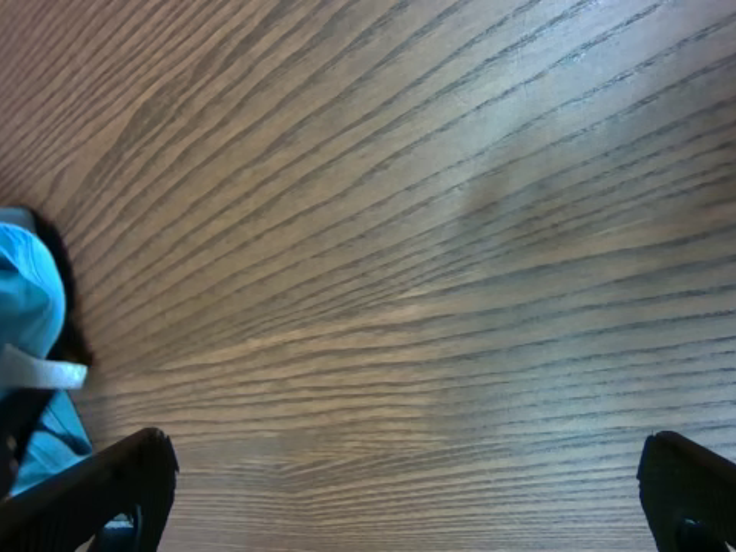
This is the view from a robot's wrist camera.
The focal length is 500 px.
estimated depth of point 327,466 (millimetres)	261
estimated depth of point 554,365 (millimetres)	178
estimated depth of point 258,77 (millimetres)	196
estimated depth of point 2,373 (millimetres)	319
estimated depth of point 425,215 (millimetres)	182
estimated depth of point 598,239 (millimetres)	155
